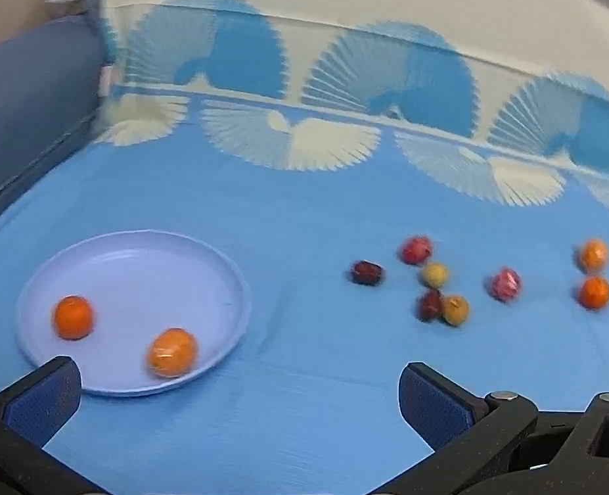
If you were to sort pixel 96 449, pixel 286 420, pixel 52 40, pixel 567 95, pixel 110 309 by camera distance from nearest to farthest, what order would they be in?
1. pixel 96 449
2. pixel 286 420
3. pixel 110 309
4. pixel 52 40
5. pixel 567 95

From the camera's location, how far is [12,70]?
1.742 ft

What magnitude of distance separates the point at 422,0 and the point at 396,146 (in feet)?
0.749

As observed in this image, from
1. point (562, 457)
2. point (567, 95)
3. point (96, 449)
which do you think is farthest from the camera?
point (567, 95)

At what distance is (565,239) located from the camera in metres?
0.566

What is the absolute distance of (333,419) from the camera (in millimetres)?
348

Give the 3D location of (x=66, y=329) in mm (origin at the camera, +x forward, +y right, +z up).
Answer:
(362, -192, -67)

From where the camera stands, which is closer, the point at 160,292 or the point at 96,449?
the point at 96,449

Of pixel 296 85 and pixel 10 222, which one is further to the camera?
pixel 296 85

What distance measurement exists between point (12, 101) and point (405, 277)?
499 mm

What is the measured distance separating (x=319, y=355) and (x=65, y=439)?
211 mm

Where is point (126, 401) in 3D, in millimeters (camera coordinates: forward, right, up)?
(335, -130, -115)

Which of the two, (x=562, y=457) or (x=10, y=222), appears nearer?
(x=562, y=457)

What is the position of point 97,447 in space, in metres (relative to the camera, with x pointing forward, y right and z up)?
(0.301, -0.141, -0.141)

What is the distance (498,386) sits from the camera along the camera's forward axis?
1.251 ft

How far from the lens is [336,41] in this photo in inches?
27.47

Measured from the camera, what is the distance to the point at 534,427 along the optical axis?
84 millimetres

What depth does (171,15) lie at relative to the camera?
26.98 inches

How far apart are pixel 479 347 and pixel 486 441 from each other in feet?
1.207

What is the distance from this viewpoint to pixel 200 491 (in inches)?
11.35

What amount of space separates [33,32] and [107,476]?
0.682 m

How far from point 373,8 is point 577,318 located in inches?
20.08

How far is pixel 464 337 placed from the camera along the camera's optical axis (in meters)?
0.427
